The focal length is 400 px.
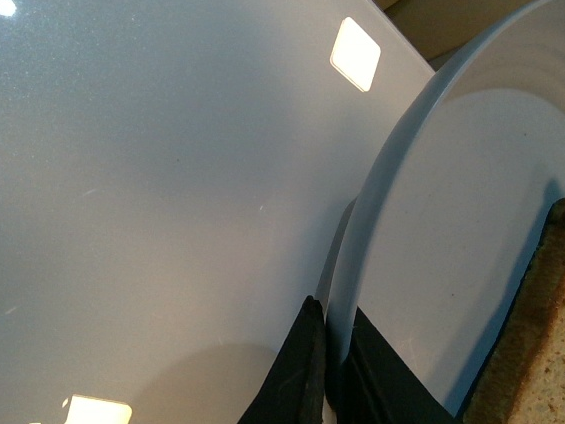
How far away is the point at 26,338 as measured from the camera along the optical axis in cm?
28.2

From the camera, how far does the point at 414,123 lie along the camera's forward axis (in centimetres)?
8.6

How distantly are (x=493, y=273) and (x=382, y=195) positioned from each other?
8.3cm

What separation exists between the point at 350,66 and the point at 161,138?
10.34 inches

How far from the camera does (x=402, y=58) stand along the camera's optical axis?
55.5cm

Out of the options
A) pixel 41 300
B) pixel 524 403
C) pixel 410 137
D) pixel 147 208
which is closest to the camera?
pixel 410 137

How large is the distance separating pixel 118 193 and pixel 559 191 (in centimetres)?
29.9

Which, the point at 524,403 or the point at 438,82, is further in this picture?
the point at 524,403

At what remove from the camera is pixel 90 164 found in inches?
12.51

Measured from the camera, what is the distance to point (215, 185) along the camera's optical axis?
378 millimetres

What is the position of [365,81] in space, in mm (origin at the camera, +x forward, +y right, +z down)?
(508, 105, -165)

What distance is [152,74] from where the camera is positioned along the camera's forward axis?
353 mm

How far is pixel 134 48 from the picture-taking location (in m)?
0.346

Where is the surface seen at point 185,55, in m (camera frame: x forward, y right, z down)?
(0.372, -0.089, -0.144)

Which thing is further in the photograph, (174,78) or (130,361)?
(174,78)

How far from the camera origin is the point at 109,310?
31.4cm

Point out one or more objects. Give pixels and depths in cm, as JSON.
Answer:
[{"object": "bread", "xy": [561, 349], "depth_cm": 13.3}, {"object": "plate", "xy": [452, 180], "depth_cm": 12.6}]

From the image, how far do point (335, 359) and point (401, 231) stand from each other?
4.9cm
